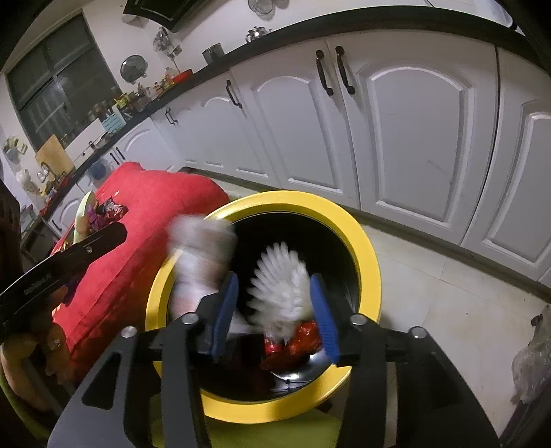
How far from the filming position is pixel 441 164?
37.4cm

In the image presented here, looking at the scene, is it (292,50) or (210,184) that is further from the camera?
(292,50)

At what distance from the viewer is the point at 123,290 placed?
21.6 centimetres

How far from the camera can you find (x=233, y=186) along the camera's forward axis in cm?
131.1

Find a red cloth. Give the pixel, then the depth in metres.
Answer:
[151,196], 0.298 metres

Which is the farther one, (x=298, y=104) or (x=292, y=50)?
(x=298, y=104)

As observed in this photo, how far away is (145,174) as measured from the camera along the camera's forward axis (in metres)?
0.39

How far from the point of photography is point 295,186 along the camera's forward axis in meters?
0.88

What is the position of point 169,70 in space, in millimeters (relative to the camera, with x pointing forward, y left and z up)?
(1373, 962, 1437)

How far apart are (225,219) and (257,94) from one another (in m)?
0.53

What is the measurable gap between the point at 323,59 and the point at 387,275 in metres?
0.66

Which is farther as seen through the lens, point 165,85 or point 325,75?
point 165,85

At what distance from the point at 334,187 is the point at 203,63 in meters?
1.49

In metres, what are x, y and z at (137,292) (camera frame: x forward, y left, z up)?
(0.230, 0.182, -0.088)

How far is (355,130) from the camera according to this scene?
49.1 centimetres

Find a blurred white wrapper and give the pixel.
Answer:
[203, 258]

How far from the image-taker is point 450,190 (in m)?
0.40

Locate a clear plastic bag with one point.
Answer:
(530, 361)

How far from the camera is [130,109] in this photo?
1.49 metres

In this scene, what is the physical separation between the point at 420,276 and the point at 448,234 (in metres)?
0.17
